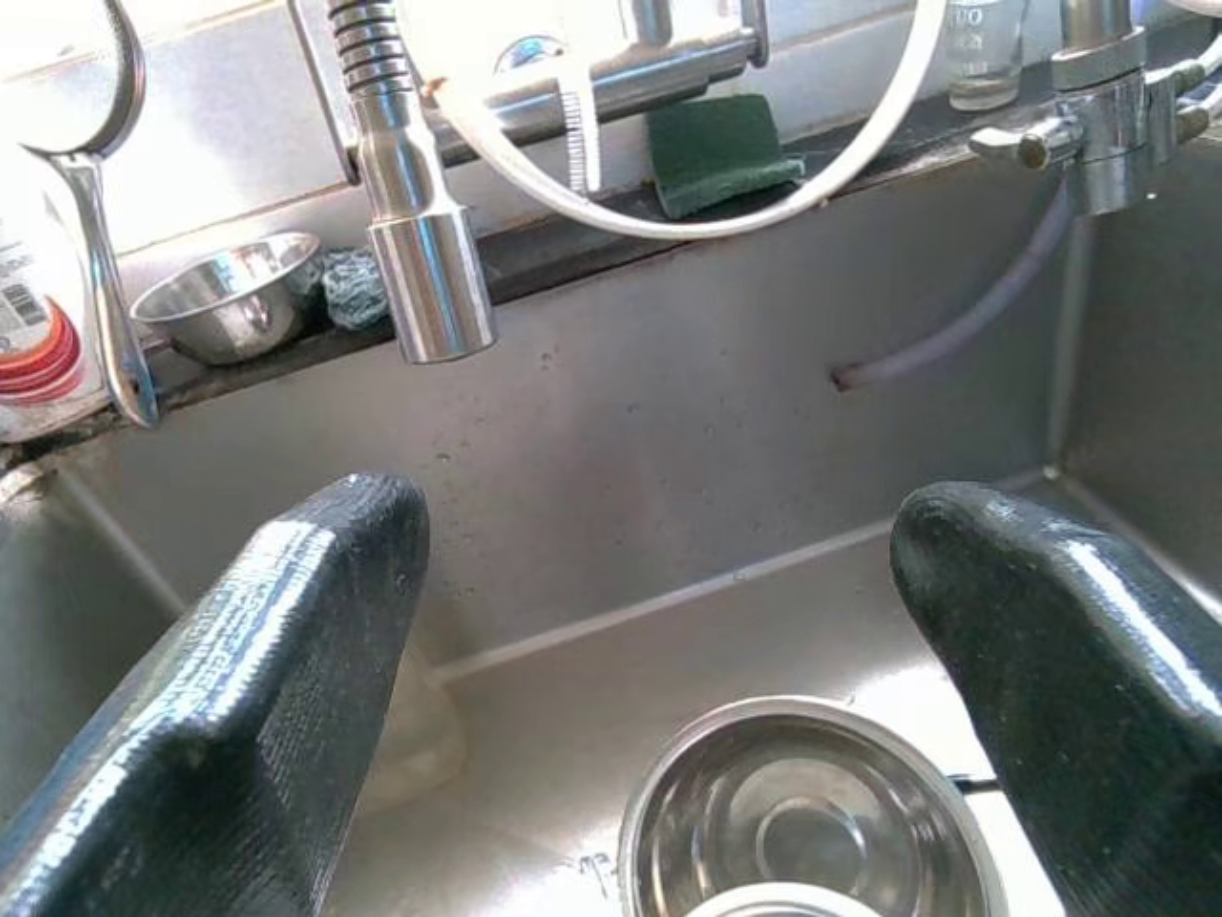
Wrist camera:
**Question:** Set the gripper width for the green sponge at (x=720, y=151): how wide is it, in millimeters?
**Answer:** 62 mm.

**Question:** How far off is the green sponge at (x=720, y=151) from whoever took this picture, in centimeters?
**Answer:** 35.9 cm.

